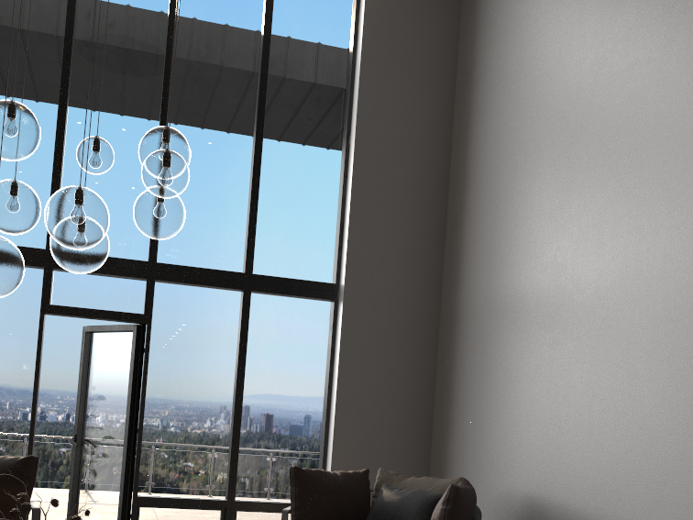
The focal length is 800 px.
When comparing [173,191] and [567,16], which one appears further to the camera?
[567,16]

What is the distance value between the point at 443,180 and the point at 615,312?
3.15 meters

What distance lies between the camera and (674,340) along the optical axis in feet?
14.5

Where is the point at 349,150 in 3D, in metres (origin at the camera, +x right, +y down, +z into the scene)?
(0.03, -1.00, 7.77)

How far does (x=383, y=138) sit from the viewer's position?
7.73 meters

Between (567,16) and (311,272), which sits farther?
(311,272)

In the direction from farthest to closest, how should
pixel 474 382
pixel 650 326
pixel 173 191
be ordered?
pixel 474 382 > pixel 650 326 > pixel 173 191

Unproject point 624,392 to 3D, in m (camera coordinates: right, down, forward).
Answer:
(1.65, 0.79, 4.73)

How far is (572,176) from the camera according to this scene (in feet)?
18.7

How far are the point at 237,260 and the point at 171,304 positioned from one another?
0.73 meters

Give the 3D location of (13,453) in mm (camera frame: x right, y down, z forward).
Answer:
(-2826, 1622, 6559)

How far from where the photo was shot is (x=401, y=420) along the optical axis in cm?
731

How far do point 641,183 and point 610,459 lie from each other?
5.40 ft

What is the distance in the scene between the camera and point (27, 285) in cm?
684

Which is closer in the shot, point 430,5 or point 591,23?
point 591,23

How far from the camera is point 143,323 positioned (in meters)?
6.99

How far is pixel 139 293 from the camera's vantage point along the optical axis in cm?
710

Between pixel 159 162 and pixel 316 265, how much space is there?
453 cm

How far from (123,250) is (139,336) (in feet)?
2.51

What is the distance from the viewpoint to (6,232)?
3.53 metres

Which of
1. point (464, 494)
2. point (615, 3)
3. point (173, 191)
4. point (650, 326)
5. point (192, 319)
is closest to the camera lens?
point (173, 191)

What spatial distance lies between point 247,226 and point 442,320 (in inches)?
78.5

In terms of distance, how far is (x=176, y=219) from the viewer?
3674 millimetres
